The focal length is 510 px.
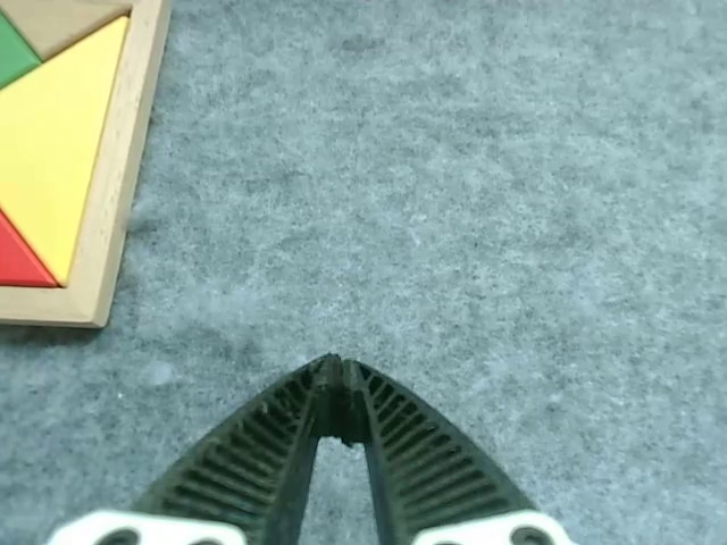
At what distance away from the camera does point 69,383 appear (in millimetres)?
146

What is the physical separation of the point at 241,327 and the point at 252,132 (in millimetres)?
67

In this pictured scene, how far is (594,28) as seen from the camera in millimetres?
194

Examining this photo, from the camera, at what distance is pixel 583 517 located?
5.59 inches

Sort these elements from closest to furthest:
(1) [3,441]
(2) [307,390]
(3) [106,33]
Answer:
(2) [307,390], (1) [3,441], (3) [106,33]

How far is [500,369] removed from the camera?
153mm

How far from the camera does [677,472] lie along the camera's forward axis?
0.147 m

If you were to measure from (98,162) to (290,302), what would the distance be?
0.073m

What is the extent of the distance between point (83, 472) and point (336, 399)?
0.079m

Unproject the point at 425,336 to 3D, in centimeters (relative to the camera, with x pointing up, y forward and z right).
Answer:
(-1.9, 15.5, 1.5)

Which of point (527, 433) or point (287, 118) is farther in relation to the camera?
point (287, 118)

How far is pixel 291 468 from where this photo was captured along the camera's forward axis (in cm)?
9.0

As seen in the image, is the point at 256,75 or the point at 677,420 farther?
the point at 256,75

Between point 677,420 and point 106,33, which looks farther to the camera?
point 106,33

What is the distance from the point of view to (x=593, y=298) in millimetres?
161

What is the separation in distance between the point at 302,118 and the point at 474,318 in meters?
0.089

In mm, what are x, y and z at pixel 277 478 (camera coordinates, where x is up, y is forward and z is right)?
(-35, 87, -17)

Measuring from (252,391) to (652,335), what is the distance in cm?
12.2

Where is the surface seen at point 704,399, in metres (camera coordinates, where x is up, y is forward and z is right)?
(-0.038, 0.153, 0.098)

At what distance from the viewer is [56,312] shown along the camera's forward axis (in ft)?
0.472

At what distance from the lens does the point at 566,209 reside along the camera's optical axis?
170 mm

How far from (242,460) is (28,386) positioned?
93 mm

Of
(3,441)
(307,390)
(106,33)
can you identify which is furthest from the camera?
(106,33)
